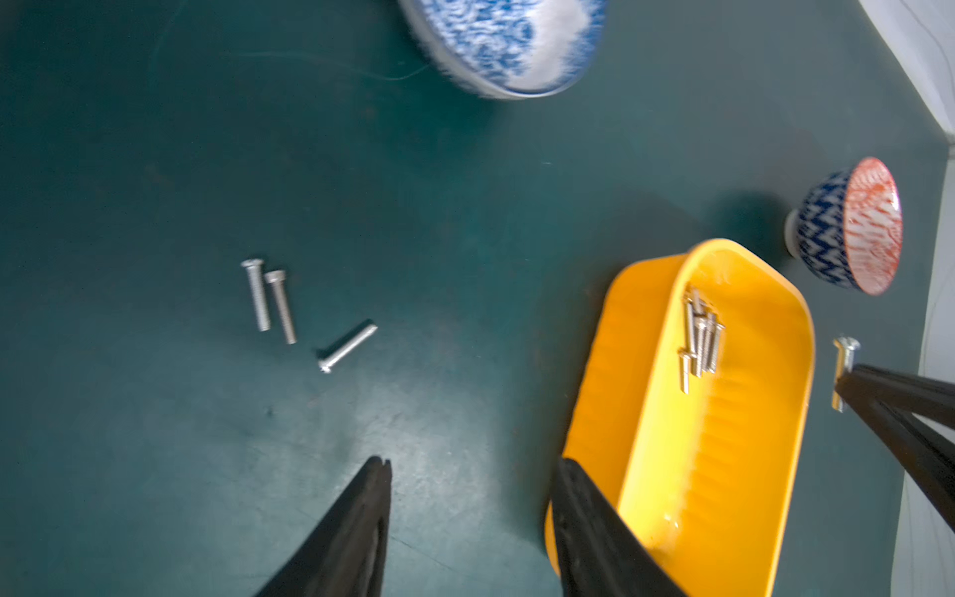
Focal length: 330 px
distance left right from fingers to the screw at column 276, row 276?
Centering the tool tip on the screw at column 276, row 276 calls for a sideways translation of 9.6 cm left.

gripper to the blue bowl at column 512, row 48: go left or go right?
To reach the blue bowl at column 512, row 48, the hand has to go right.

How should the TCP move vertically in its camera image, up or down, to point straight at the blue bowl at column 512, row 48?
Per the wrist feed, pointing the jaws at the blue bowl at column 512, row 48 needs a move up.

Would a 7 cm advance of the TCP along its approach vector fall short of the blue bowl at column 512, row 48? True or false?
True

